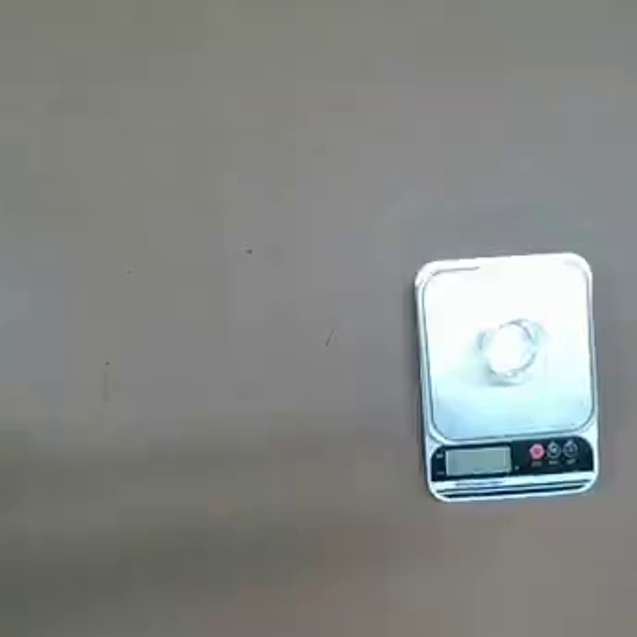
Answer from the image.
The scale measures 14 centimeters across.
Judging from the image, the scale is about 20 centimeters long.
